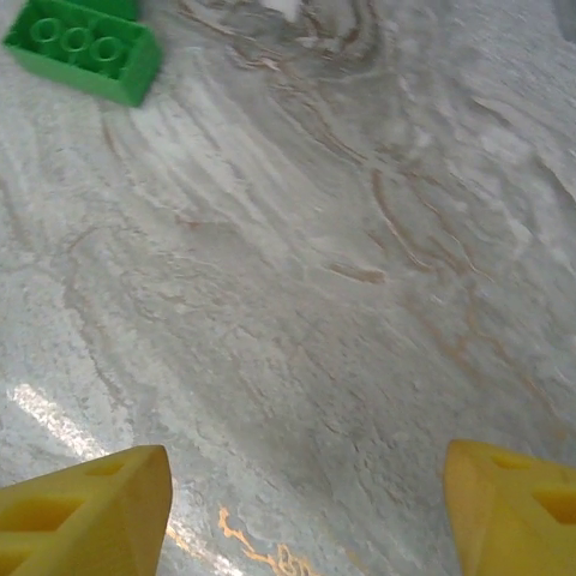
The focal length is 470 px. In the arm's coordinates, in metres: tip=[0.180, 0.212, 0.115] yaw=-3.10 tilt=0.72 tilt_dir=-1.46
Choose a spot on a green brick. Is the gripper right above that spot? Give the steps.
Green brick: pixel (97, 53)
Going straight down, the gripper lands at: (322, 442)
Error right in the image ≈ -0.098 m
Error up in the image ≈ 0.174 m
Image right, in the arm's axes = (cos(yaw), sin(yaw)) = (cos(-3.10), sin(-3.10)) = (-0.999, -0.042)
Image up, in the arm's axes = (-sin(yaw), cos(yaw)) = (0.042, -0.999)
Move = error right × image right + error up × image up = -0.098 × (-0.999, -0.042) + 0.174 × (0.042, -0.999) = (0.105, -0.170) m
New position = tip + move = (0.180, 0.212) + (0.105, -0.170) = (0.285, 0.042) m
Length of the move = √(0.105² + (-0.170)²) = 0.200 m
Lined up (within 0.02 m)? 0.200 ≥ 0.02, so no
